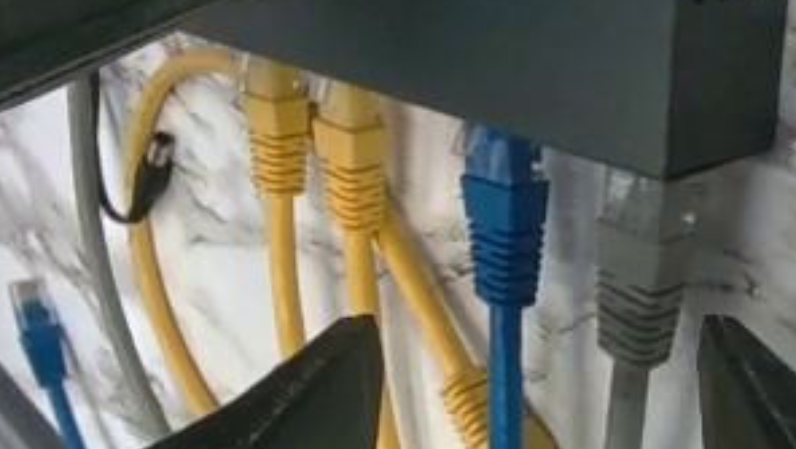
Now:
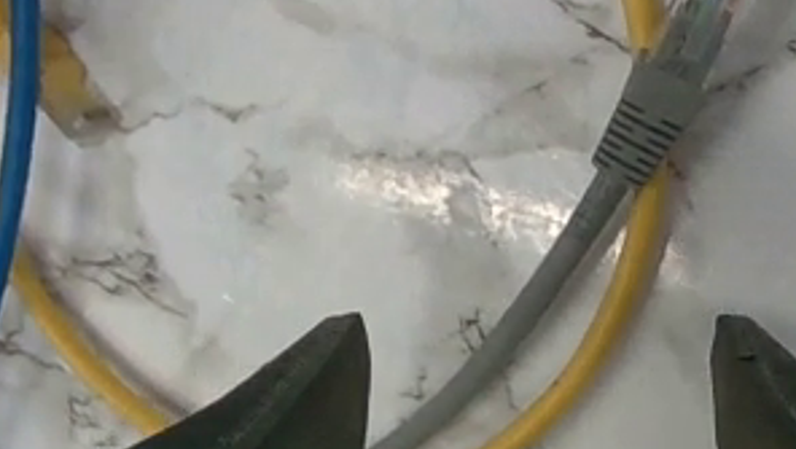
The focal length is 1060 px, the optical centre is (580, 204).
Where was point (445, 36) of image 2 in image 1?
out of view
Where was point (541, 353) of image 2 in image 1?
out of view
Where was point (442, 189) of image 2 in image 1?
out of view
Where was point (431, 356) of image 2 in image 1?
out of view
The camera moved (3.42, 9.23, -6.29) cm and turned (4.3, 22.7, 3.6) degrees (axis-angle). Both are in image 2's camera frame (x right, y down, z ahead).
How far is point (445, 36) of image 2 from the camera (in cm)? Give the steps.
In image 1: out of view, so can't triangulate
Depth by eye: about 20.9 cm
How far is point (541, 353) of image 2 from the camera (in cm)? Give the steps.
In image 1: out of view, so can't triangulate
Depth by eye: about 21.5 cm
